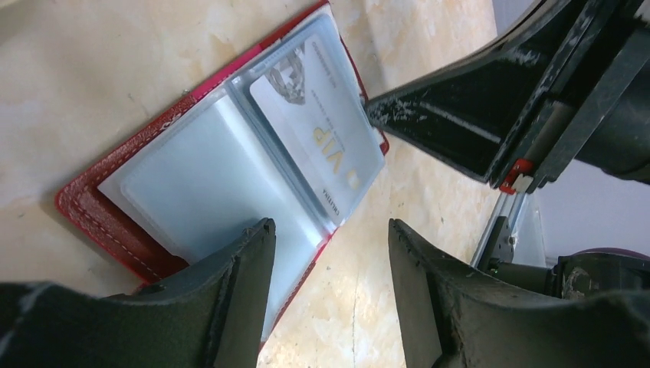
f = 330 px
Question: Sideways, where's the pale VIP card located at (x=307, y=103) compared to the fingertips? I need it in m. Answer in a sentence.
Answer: The off-center distance of the pale VIP card located at (x=307, y=103) from the gripper centerline is 0.011 metres left.

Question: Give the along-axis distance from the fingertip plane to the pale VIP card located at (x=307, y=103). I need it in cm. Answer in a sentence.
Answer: The forward distance from the fingertips along the approach axis to the pale VIP card located at (x=307, y=103) is 5.4 centimetres.

